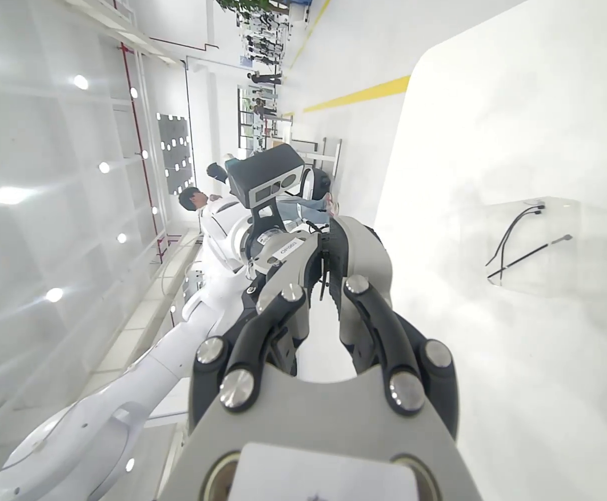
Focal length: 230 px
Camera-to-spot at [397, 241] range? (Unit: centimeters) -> 44.7 centimeters
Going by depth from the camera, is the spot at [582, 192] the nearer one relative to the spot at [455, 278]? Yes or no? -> yes
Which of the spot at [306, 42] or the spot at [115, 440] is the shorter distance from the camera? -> the spot at [115, 440]
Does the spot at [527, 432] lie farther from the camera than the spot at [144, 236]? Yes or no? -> no
